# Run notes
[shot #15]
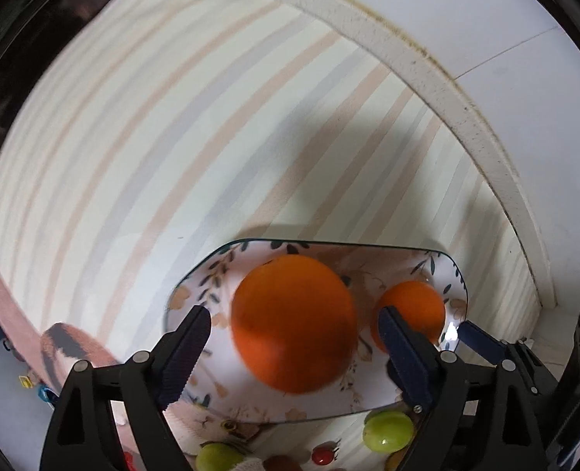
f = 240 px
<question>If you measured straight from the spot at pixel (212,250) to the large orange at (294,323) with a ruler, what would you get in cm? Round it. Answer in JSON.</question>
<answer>{"result_cm": 9}</answer>
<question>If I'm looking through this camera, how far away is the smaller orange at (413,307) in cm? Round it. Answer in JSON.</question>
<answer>{"result_cm": 14}</answer>
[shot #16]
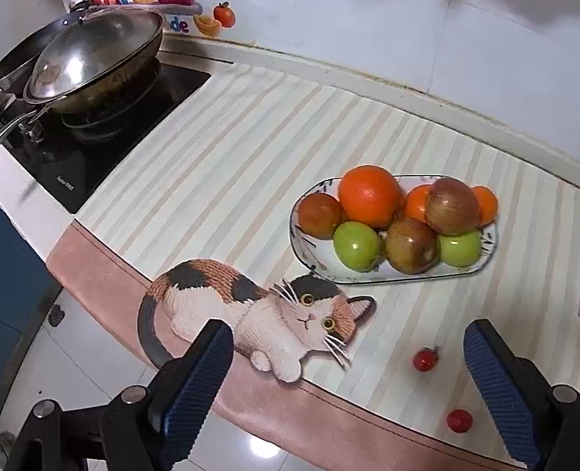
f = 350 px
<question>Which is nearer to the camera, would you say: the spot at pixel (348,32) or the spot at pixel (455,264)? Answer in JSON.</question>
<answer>{"result": "spot at pixel (455,264)"}</answer>
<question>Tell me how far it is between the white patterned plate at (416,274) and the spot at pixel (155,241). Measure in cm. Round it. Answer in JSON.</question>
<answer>{"result_cm": 36}</answer>
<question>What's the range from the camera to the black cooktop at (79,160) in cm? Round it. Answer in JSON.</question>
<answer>{"result_cm": 59}</answer>
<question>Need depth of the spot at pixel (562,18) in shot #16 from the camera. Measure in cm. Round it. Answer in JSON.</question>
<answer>{"result_cm": 28}</answer>
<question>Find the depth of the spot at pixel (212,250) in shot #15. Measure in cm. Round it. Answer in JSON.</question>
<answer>{"result_cm": 17}</answer>
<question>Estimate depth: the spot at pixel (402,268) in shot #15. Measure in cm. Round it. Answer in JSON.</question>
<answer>{"result_cm": 18}</answer>
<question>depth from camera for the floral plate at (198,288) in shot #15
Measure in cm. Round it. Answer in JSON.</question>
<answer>{"result_cm": 15}</answer>
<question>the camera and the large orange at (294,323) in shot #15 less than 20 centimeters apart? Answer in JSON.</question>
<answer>{"result": true}</answer>
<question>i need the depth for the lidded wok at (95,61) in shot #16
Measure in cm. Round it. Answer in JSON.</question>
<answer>{"result_cm": 48}</answer>
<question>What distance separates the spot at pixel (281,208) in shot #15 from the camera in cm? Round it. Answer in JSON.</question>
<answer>{"result_cm": 18}</answer>
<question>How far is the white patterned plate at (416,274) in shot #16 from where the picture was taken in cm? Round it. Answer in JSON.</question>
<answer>{"result_cm": 39}</answer>
